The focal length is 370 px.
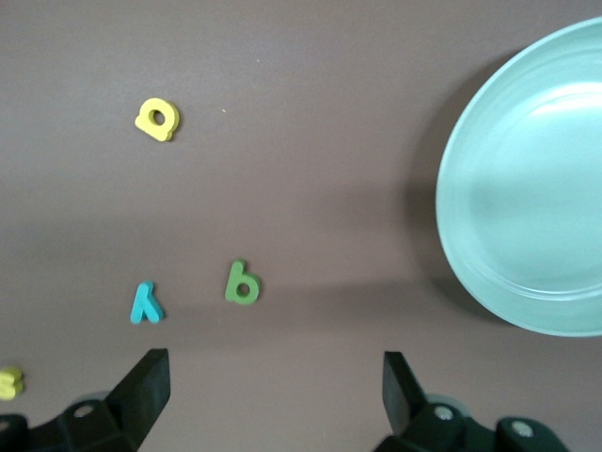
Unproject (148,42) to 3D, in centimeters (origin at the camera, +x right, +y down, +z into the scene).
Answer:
(-10.4, -12.4, 24.2)

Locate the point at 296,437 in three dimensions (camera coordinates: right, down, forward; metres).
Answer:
(-0.006, 0.179, 0.309)

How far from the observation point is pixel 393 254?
0.266 m

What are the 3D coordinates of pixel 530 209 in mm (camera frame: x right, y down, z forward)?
(156, -12, 249)

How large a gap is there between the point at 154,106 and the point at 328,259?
0.161m

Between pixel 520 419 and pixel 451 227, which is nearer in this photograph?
pixel 520 419

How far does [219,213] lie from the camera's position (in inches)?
10.50

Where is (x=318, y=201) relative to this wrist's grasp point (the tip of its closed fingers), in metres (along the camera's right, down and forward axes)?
(0.022, -0.078, 0.097)

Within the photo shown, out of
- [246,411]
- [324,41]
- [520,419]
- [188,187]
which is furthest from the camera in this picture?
[246,411]

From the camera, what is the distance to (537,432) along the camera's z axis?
0.093 meters

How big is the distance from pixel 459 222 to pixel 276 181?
5.10 inches

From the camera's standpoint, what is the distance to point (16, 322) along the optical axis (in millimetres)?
298

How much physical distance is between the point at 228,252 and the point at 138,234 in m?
0.069

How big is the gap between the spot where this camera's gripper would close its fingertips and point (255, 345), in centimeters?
13.4

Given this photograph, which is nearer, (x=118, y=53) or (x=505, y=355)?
(x=118, y=53)

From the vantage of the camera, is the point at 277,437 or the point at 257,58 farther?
the point at 277,437

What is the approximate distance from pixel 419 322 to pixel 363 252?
0.234 ft

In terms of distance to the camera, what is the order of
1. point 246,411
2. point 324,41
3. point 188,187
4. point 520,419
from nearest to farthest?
point 520,419
point 324,41
point 188,187
point 246,411

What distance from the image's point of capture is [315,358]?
29.0cm

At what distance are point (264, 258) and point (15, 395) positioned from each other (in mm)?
258

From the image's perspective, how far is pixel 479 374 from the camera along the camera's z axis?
0.936 feet

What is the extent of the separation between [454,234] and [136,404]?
20.8 centimetres

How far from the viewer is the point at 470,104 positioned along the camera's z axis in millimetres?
215

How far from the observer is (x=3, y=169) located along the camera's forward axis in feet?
0.881

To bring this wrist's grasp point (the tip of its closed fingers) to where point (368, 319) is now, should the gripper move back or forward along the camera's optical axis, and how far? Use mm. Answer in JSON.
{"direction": "forward", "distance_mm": 116}

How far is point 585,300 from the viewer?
0.258m

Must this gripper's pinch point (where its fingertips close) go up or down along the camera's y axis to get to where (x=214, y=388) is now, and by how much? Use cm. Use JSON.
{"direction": "down", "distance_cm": 7.4}
